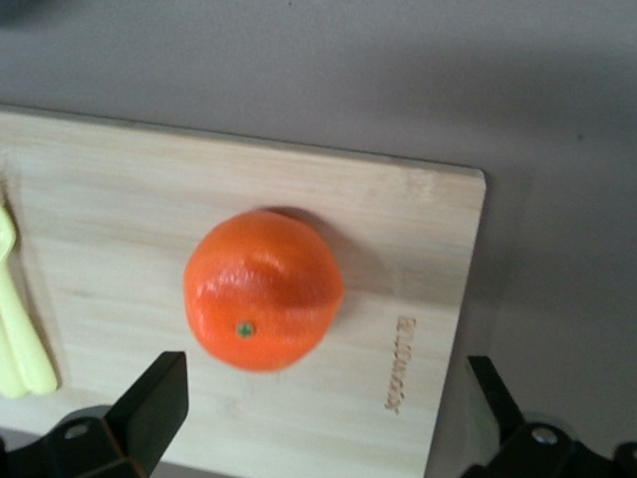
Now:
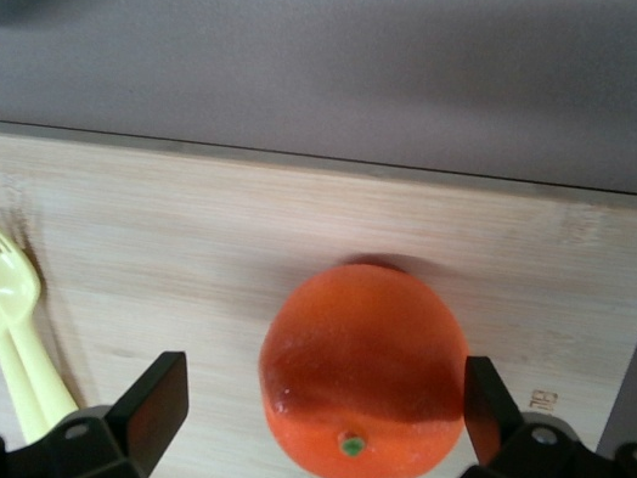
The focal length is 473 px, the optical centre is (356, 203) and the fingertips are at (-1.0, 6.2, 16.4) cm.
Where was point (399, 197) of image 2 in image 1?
[292, 163]
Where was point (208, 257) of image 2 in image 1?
[152, 211]
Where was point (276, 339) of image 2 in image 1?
[195, 261]
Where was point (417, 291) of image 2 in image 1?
[299, 229]
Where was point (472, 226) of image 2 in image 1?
[344, 186]
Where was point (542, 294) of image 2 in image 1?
[398, 239]
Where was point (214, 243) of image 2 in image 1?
[157, 200]
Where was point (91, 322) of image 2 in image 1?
[57, 268]
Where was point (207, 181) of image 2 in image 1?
[152, 150]
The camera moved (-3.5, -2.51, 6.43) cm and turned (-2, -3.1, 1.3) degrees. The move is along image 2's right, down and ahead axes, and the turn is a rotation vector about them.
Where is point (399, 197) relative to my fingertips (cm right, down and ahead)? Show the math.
In image 1: (292, 163)
Lens distortion: small
Without the rotation = (292, 163) rotated by (2, 3.1, -1.3) degrees = (317, 148)
Shift in x = 317 - 399 = -82 px
Pixels from centre = 317 - 356 = -39 px
Depth = (focal length · move right - pixels from centre · move ahead) / shift = (473 · (-3.5) - (-39) · 6.43) / (-82) = (-1655.5 - (-250.77)) / (-82) = -1404.73 / (-82) = 17.1 cm
Right of the camera = (x - centre x) · depth / focal length = (399 - 356) · 17.1 / 473 = 1.6 cm
Down from the camera = (y - centre y) · depth / focal length = (197 - 203) · 17.1 / 473 = -0.2 cm
From the fingertips = (right, down, depth) - fingertips = (1.6, -0.2, 17.1) - (-1.0, 6.2, 16.4) = (2.6, -6.4, 0.7) cm
Would closing now pinch that exact spot? no
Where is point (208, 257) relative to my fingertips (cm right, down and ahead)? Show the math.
In image 1: (152, 211)
Lens distortion: small
Without the rotation = (152, 211) rotated by (2, 3.1, -1.3) degrees = (182, 199)
Shift in y = 199 - 257 = -58 px
Pixels from centre = 199 - 203 = -4 px
Depth = (focal length · move down - pixels from centre · move ahead) / shift = (473 · (-2.51) - (-4) · 6.43) / (-58) = (-1187.23 - (-25.72)) / (-58) = -1161.51 / (-58) = 20.0 cm
Right of the camera = (x - centre x) · depth / focal length = (208 - 356) · 20.0 / 473 = -6.3 cm
Down from the camera = (y - centre y) · depth / focal length = (257 - 203) · 20.0 / 473 = 2.3 cm
From the fingertips = (right, down, depth) - fingertips = (-6.3, 2.3, 20.0) - (-1.0, 6.2, 16.4) = (-5.3, -3.9, 3.6) cm
Would closing now pinch that exact spot? no
